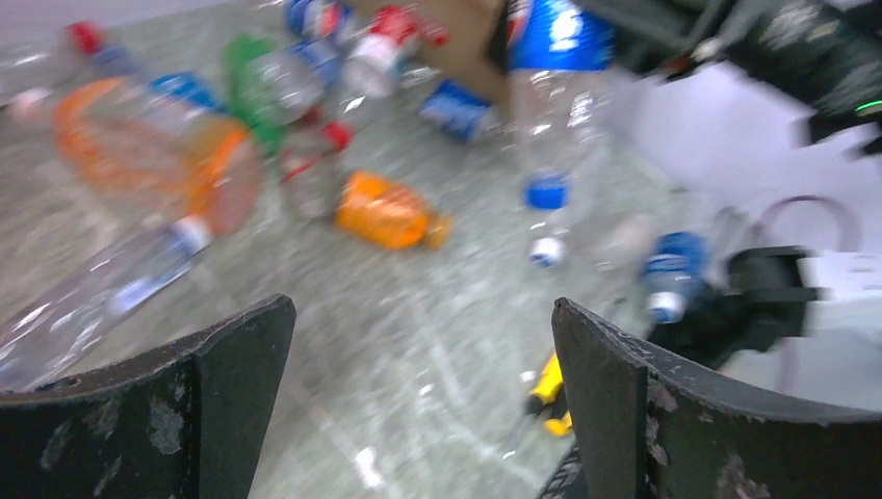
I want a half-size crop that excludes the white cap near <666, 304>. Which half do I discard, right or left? right
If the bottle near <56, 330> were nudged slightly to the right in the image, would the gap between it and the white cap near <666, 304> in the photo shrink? yes
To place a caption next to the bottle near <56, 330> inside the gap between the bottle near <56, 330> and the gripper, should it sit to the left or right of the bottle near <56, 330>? right
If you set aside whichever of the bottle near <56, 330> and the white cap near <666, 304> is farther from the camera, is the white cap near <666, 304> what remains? no
